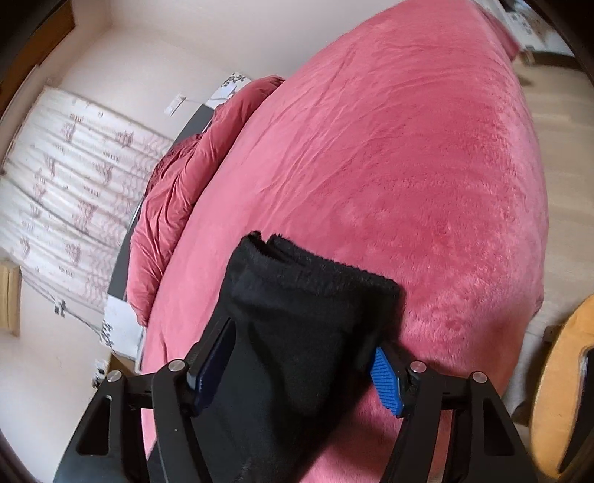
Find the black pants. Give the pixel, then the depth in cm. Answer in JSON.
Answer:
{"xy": [297, 316], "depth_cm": 11.9}

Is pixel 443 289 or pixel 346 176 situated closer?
pixel 443 289

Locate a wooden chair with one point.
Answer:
(564, 389)

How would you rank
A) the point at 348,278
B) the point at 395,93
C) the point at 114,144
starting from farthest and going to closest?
the point at 114,144 → the point at 395,93 → the point at 348,278

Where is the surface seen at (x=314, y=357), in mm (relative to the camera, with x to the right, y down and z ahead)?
(9, 49, 106)

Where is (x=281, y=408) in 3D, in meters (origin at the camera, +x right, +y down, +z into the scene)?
(-0.007, 0.081, 0.105)

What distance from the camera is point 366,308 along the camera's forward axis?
0.106 meters

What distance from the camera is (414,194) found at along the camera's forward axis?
0.119 m

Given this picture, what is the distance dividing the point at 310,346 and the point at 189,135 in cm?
210.3

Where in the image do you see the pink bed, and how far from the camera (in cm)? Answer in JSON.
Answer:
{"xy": [408, 167], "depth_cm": 12.8}

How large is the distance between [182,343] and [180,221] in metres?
0.901

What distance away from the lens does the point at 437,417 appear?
4.6 cm

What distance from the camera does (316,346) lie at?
0.108 m

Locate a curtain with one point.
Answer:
(74,174)

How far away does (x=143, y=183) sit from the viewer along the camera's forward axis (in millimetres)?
1555

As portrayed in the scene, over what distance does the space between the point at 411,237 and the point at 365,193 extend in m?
0.054

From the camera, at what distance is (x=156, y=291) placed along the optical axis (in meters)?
1.073

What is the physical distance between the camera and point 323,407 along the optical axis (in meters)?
0.099

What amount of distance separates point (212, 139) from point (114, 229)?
4.102 ft

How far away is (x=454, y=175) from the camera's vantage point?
10.0 centimetres

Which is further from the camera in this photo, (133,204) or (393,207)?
(133,204)
